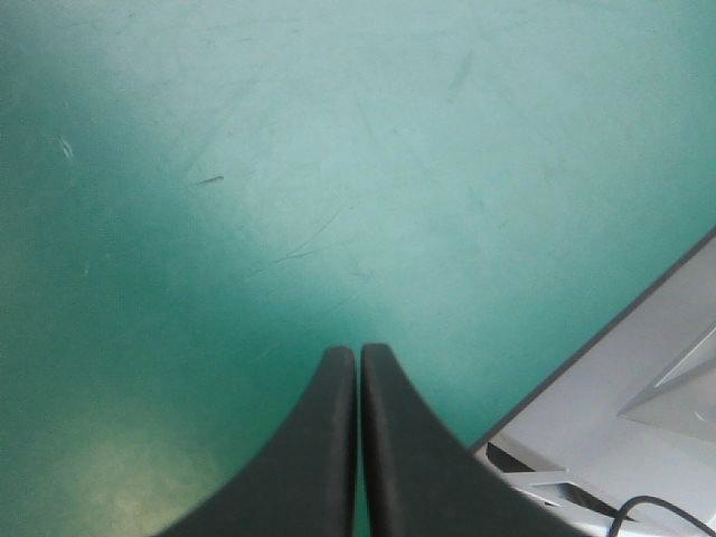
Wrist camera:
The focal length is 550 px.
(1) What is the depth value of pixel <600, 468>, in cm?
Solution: Approx. 18.0 cm.
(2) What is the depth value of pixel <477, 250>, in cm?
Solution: Approx. 19.3 cm.
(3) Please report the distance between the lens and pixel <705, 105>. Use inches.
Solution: Approx. 7.9 in.
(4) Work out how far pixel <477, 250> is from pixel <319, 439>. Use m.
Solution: Approx. 0.125 m.
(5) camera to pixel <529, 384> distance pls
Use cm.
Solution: Approx. 18.7 cm.
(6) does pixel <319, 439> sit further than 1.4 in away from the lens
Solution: Yep.
